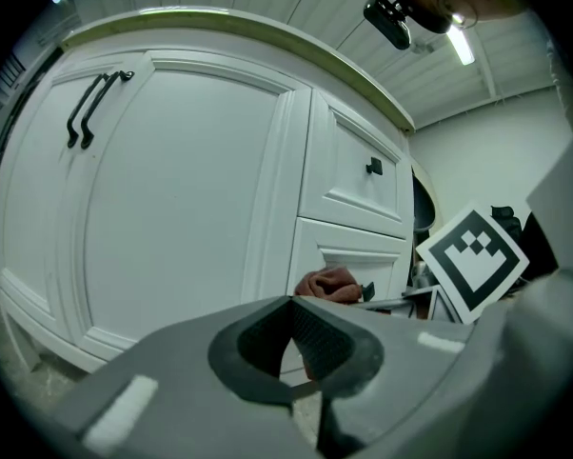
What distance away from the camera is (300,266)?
0.167m

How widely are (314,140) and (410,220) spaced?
0.317m

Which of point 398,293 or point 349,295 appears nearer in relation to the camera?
point 349,295

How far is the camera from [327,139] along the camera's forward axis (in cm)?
18.9

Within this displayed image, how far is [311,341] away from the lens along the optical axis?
8.1cm

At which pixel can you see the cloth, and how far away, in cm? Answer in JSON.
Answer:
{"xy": [326, 283], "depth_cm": 14.3}

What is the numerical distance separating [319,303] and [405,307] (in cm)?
7.2

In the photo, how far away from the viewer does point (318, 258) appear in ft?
0.579

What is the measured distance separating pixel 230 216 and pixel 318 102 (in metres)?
0.226

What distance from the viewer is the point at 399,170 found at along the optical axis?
278 millimetres

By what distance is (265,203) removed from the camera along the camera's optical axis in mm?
154

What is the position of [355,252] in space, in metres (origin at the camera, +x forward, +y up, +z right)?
(0.204, -0.036, 0.104)

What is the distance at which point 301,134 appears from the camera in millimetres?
171

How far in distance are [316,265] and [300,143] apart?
0.160 m

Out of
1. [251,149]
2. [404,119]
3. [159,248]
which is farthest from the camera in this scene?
[404,119]

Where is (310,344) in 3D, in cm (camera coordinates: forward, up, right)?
(8.1, -7.7, 1.6)

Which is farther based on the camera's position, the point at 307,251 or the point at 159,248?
the point at 307,251

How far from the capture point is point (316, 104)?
181mm
